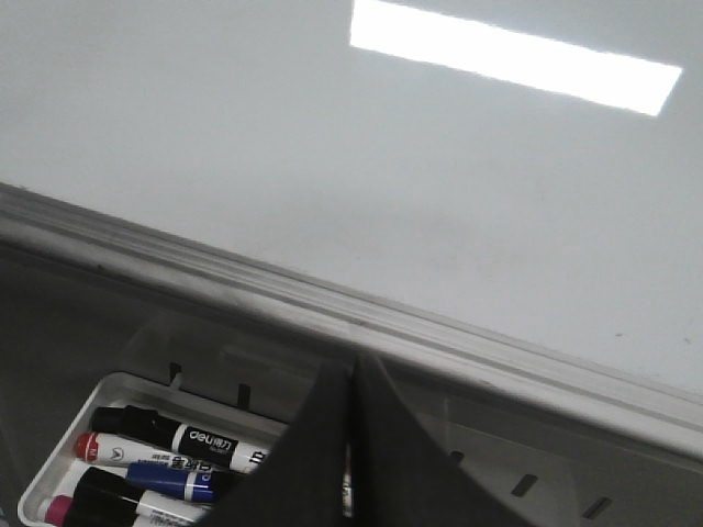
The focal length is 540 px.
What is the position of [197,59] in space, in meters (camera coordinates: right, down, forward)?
(-0.063, -0.076, 0.214)

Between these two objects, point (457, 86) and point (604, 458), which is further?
point (457, 86)

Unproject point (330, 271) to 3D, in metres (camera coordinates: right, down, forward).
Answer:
(-0.009, 0.007, 0.196)

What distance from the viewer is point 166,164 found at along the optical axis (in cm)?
20.8

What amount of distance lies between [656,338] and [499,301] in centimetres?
5.7

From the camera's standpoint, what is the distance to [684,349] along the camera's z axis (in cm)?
19.3

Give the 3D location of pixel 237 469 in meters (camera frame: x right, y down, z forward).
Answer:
(-0.062, 0.114, 0.285)

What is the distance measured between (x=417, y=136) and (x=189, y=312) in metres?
0.11

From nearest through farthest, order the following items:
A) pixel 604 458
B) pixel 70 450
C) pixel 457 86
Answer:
pixel 604 458 < pixel 457 86 < pixel 70 450

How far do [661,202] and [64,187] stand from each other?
22.6 cm

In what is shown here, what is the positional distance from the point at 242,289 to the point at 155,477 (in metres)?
0.15

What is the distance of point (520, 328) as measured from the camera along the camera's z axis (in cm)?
19.0

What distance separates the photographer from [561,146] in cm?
20.7

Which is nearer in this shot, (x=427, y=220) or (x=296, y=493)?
(x=296, y=493)

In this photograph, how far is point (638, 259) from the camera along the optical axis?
0.20 metres

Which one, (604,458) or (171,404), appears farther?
(171,404)

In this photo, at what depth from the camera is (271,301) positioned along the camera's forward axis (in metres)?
0.18

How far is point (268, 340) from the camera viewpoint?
196mm

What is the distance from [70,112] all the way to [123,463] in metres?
0.18

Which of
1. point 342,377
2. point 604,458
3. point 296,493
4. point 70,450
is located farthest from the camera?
point 70,450

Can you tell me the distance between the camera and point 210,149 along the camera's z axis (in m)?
0.21

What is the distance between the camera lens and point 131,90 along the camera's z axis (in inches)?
8.32

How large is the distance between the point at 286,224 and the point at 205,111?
55 millimetres
